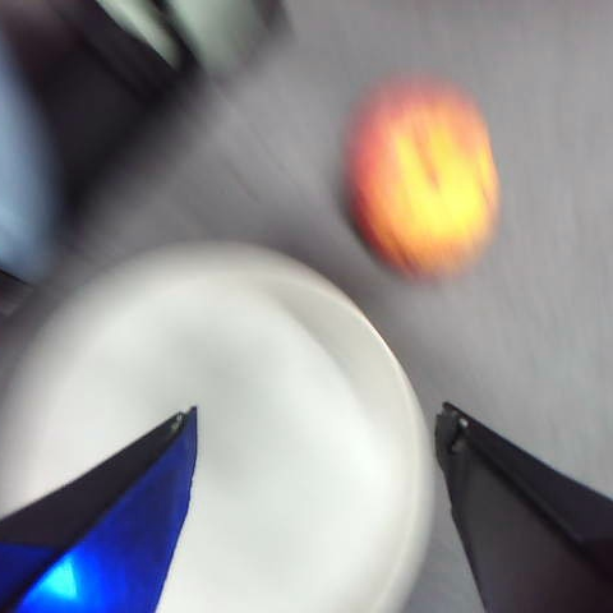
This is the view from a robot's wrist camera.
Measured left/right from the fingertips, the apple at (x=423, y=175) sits five centimetres to the right.
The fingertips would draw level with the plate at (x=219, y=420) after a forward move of fourteen centimetres.
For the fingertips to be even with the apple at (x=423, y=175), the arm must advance nineteen centimetres.
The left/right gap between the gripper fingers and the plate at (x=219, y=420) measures five centimetres to the left.
